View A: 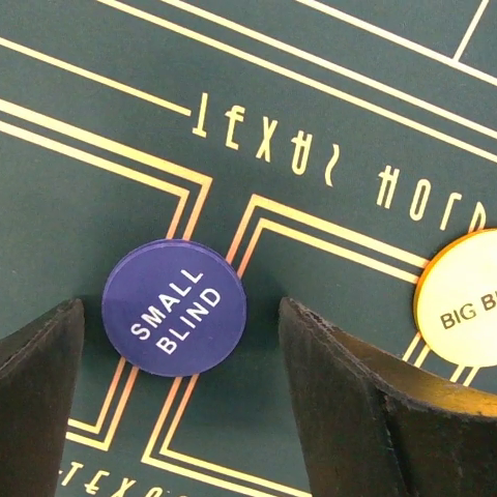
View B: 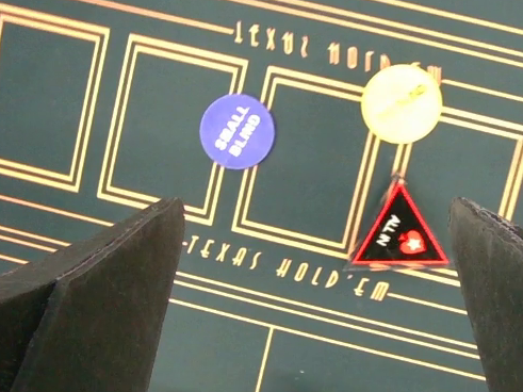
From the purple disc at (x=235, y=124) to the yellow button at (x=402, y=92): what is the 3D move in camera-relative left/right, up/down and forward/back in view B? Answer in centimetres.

Right 10.3 centimetres, then up 1.9 centimetres, then back 0.6 centimetres

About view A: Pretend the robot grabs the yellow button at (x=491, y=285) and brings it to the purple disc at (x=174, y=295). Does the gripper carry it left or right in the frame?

Left

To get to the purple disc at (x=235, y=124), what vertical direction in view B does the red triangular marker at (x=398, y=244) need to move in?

Up

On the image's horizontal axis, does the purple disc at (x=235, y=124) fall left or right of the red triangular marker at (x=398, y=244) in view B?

Left

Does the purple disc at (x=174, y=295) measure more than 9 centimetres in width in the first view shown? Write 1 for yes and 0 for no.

0

